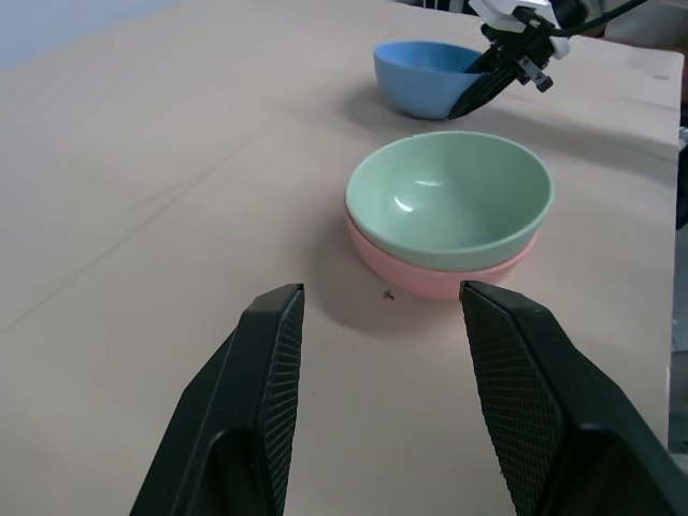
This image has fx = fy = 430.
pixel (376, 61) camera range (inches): 17
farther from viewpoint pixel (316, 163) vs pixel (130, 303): pixel (316, 163)
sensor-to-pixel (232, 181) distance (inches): 15
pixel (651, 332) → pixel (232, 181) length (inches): 14
